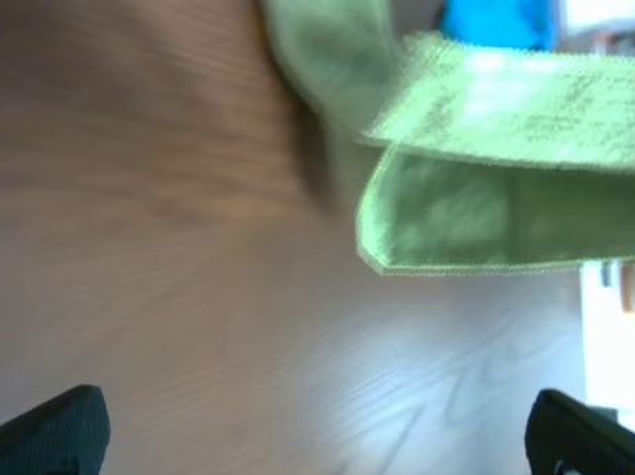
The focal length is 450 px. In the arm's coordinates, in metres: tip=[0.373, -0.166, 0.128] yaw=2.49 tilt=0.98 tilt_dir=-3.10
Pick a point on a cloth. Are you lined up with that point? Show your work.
Cloth: at (566, 159)
Where the gripper would land if lowered vertically: (60, 351)
Gap right in the image: about 0.121 m
Gap up in the image: about 0.077 m
Image right, in the arm's axes = (cos(yaw), sin(yaw)) = (cos(2.49), sin(2.49)) = (-0.795, 0.606)
Image up, in the arm's axes = (-sin(yaw), cos(yaw)) = (-0.606, -0.795)
Move = gap right * image right + gap up * image up = 0.121 * (-0.795, 0.606) + 0.077 * (-0.606, -0.795) = (-0.143, 0.012) m
New position = tip + move = (0.373, -0.166) + (-0.143, 0.012) = (0.230, -0.154) m
Distance to move = sqrt((-0.143)^2 + 0.012^2) = 0.144 m
Lined up (within 0.02 m)? 0.144 >= 0.02, so no
